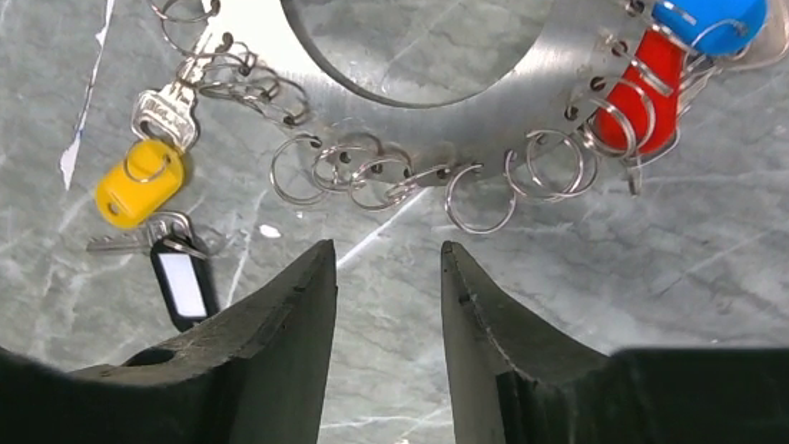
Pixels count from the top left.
Which side of the red-tagged key at (x=646, y=102), right or left, should a spoon go if it must sit between the red-tagged key at (x=646, y=102) and the black-tagged key at (x=184, y=285) in the picture?
Answer: Left
To fix the centring error on the yellow-tagged key at (x=138, y=184), should the camera be rotated left or right?
Answer: Left
If a robot correctly reported which side of the black-tagged key at (x=184, y=285) the red-tagged key at (x=646, y=102) is on, what did it report, left or right?
Answer: Right
In top-left-origin pixel coordinates, would checking whether the y of the black-tagged key at (x=184, y=285) exceeds the y of the yellow-tagged key at (x=138, y=184) return true?
Answer: Yes
